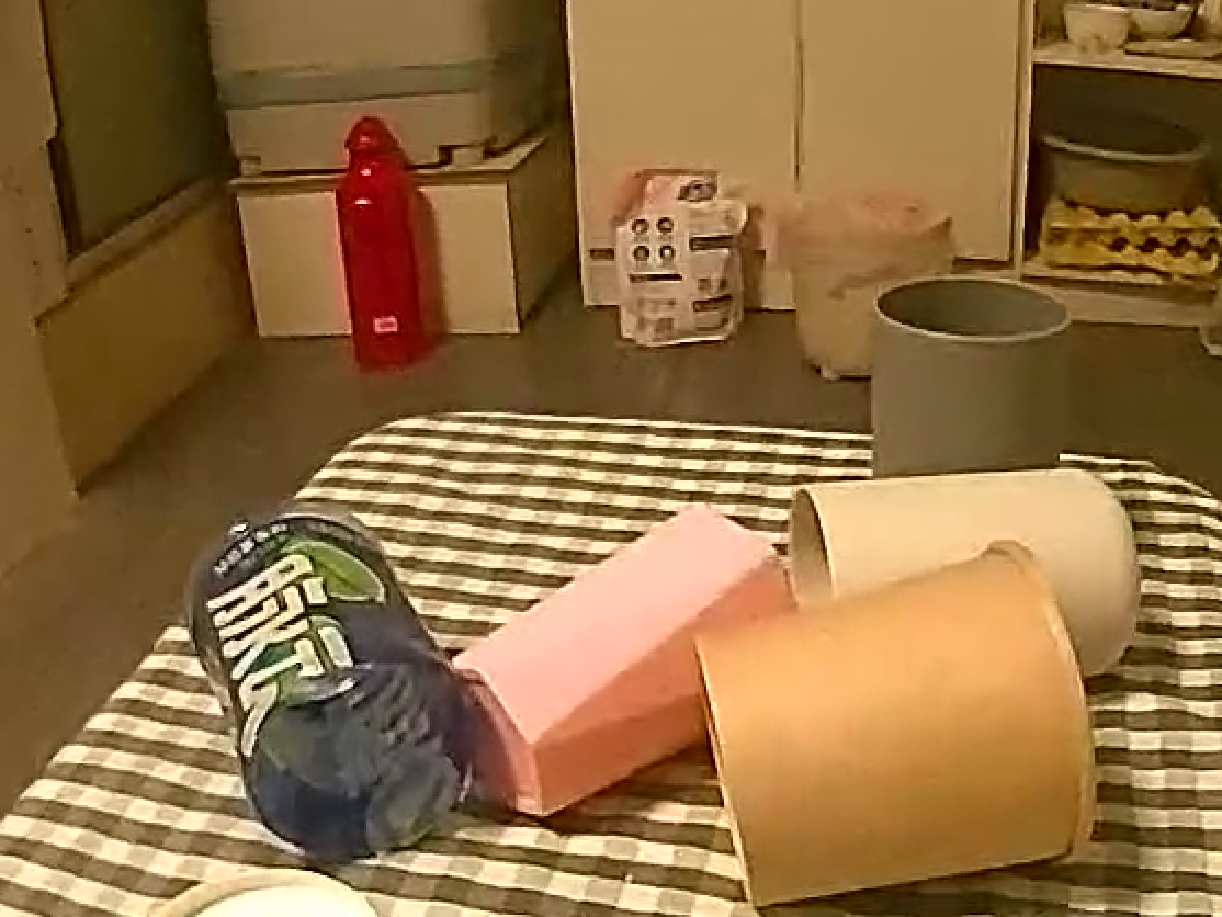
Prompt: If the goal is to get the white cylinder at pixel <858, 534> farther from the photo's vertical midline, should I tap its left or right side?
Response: left

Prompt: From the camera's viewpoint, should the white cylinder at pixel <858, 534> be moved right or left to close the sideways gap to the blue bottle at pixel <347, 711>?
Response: left

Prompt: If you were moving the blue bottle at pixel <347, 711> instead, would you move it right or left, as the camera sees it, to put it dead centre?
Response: right

